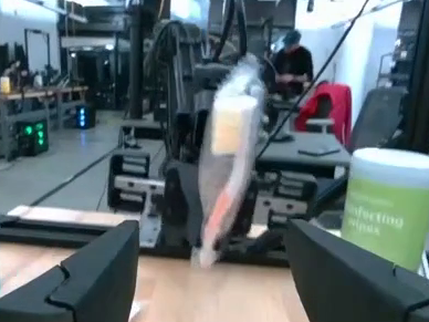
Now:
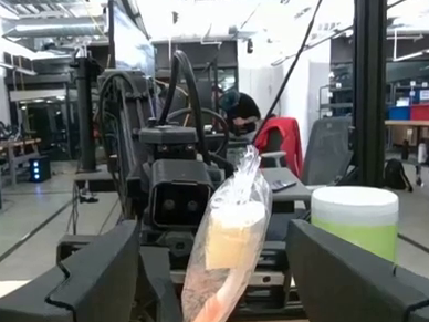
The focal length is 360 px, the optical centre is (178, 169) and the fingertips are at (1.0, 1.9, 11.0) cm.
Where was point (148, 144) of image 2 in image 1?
[200, 79]
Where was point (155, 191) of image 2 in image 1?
[199, 118]
